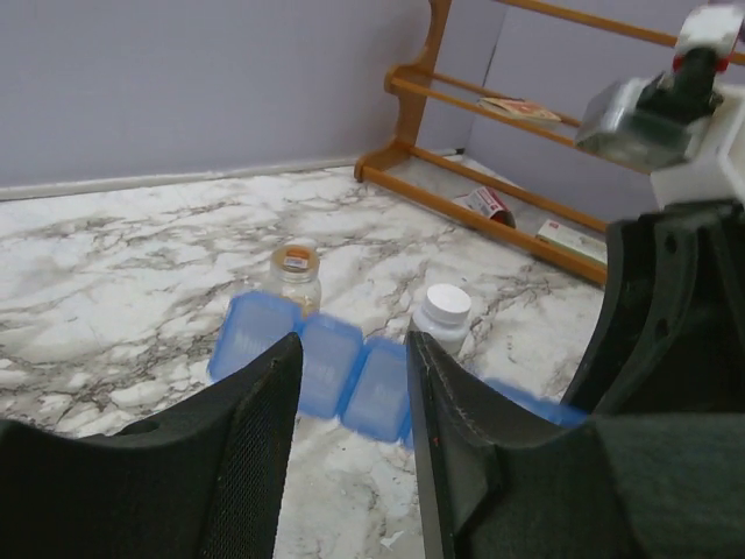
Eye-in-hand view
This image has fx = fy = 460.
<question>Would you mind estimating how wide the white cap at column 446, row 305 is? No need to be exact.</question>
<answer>4 centimeters</answer>
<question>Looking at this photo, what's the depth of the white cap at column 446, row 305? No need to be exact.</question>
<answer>37 centimeters</answer>
